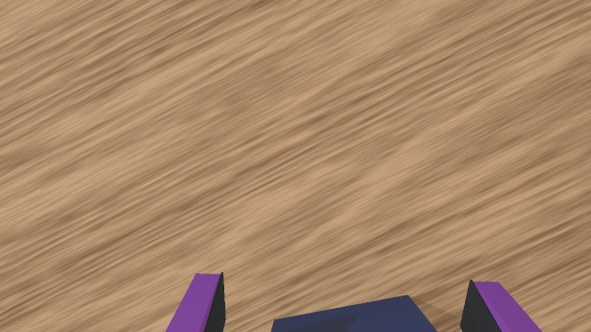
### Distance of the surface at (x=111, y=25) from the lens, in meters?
0.160

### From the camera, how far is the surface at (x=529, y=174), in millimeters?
151

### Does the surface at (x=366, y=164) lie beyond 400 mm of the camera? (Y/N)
N

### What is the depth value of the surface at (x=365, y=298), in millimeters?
153

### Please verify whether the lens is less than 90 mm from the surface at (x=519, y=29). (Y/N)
N

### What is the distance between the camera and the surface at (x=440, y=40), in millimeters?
154

